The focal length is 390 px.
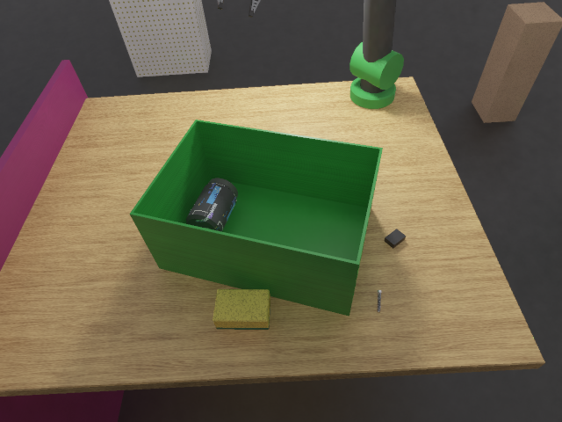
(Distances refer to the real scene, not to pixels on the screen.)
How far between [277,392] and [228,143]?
883mm

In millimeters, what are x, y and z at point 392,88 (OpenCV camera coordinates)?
(305, -336, 1071)

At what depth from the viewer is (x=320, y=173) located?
80.8 cm

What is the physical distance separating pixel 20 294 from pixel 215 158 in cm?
46.7

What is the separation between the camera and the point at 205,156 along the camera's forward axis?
0.868m

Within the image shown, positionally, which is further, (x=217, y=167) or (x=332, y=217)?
(x=217, y=167)

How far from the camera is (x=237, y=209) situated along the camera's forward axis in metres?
0.860

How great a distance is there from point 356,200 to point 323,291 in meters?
0.260

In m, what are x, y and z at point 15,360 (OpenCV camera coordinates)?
(-0.457, 0.256, 0.671)

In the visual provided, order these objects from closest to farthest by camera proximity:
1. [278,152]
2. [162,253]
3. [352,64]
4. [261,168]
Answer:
[162,253], [278,152], [261,168], [352,64]

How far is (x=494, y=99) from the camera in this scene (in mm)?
2002

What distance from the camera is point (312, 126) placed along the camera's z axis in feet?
3.408

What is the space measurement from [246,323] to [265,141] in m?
0.353

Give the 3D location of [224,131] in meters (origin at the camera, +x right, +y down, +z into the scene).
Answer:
(-0.116, -0.163, 0.798)

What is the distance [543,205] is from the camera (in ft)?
5.693

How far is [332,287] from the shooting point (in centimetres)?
63.3

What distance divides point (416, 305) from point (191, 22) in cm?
223.5

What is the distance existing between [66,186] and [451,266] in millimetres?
880

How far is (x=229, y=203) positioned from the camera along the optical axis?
0.804 metres

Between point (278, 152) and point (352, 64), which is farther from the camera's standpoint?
point (352, 64)

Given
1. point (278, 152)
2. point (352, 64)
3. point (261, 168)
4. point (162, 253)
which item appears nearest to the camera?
point (162, 253)

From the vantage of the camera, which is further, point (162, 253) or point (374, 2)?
point (374, 2)

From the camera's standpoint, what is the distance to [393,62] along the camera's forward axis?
99.0 centimetres
